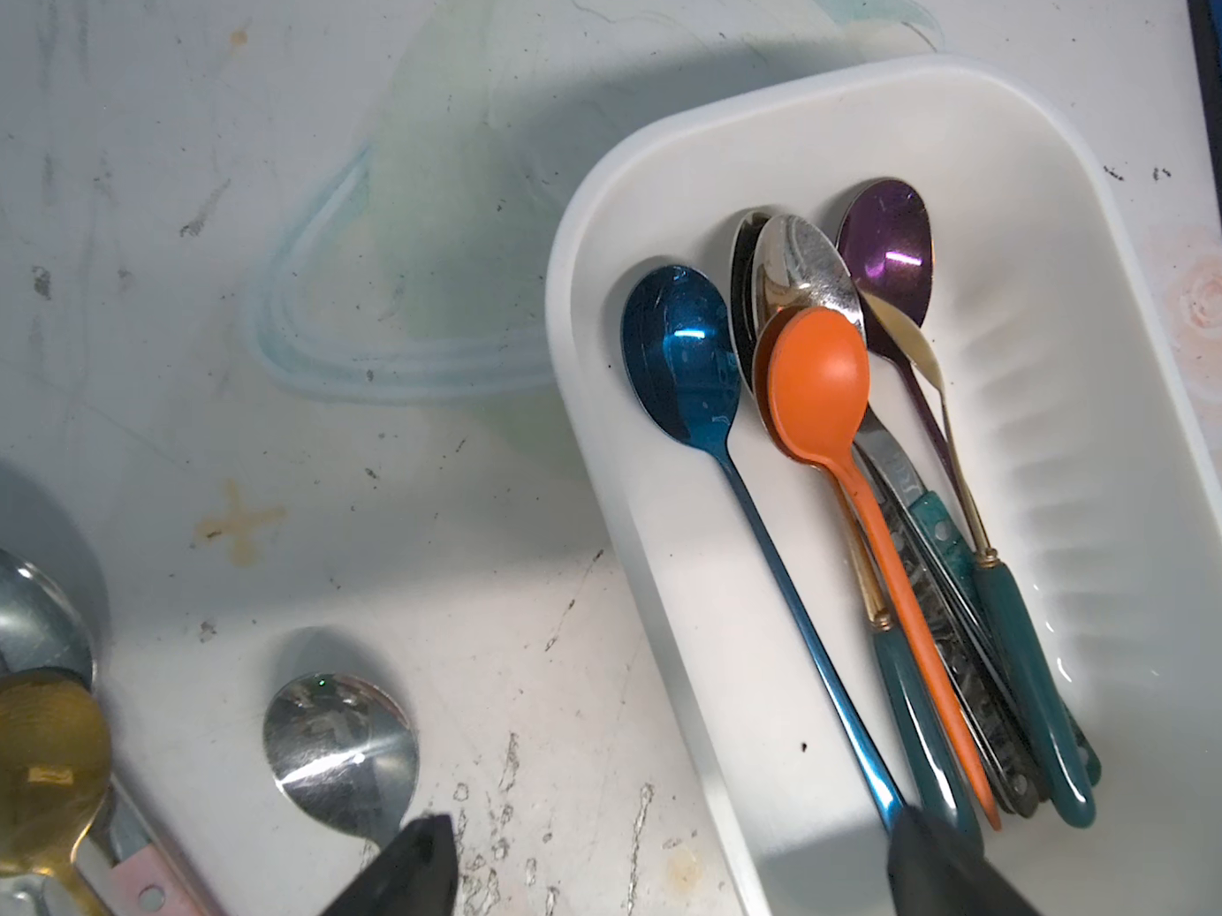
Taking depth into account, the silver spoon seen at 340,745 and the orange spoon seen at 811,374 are 0.166 m apart.
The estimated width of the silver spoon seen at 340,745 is 0.044 m.
